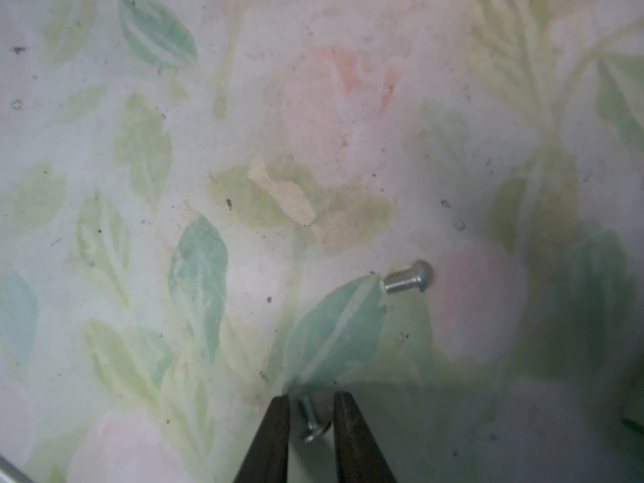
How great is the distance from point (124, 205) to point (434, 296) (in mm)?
119

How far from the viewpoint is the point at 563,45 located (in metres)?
0.098

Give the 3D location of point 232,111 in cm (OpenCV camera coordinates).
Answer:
(-3.3, -4.5, 10.0)

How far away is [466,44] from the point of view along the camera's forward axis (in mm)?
99

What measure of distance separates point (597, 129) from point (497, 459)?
10.9 centimetres

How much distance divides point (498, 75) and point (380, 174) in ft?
0.163

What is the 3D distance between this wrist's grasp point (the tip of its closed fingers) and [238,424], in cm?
2.7

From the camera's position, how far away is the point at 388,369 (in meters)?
0.096

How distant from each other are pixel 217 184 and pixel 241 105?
0.094 ft

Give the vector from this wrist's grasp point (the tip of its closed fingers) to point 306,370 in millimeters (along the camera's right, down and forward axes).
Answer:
(0, -10, 3)

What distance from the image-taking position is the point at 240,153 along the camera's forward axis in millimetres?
99

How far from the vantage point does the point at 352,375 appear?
3.79 inches

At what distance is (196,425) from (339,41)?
0.141m

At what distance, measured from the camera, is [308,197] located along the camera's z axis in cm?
9.8

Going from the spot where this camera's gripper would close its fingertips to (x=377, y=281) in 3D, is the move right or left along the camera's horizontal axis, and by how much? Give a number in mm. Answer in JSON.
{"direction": "right", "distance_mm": 25}

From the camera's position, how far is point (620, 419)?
0.310 feet

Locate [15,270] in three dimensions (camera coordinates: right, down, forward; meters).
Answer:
(-0.122, 0.011, 0.099)

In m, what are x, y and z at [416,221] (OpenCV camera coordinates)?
(0.033, -0.006, 0.098)

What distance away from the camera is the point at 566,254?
96 mm

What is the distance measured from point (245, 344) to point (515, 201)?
0.105 m

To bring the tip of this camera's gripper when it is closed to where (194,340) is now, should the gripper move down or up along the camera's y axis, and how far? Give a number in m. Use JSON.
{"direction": "up", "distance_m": 0.019}

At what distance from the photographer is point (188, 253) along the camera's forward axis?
98 mm
